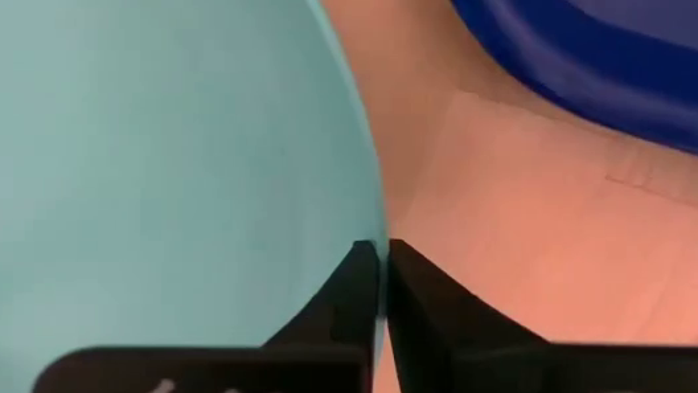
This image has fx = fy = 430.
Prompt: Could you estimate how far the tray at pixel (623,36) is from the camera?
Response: About 10.6 centimetres

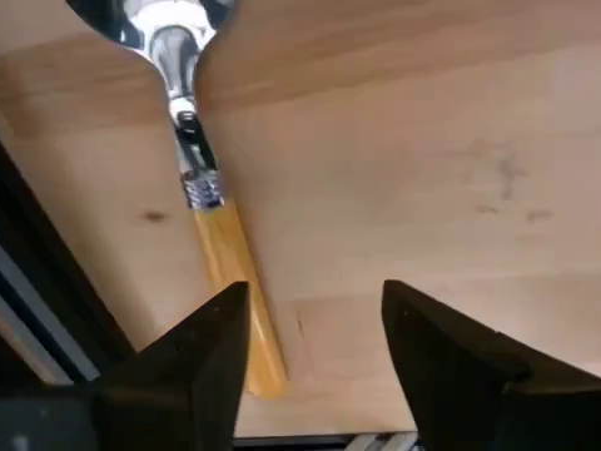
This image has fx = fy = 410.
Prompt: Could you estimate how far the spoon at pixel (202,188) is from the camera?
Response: About 11.6 centimetres

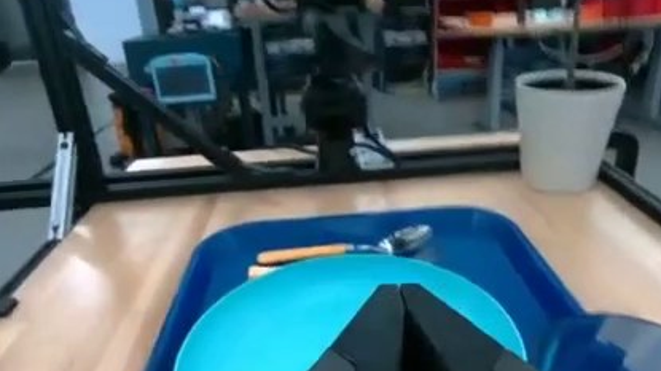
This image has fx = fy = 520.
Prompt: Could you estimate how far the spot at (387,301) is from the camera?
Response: About 9.2 centimetres

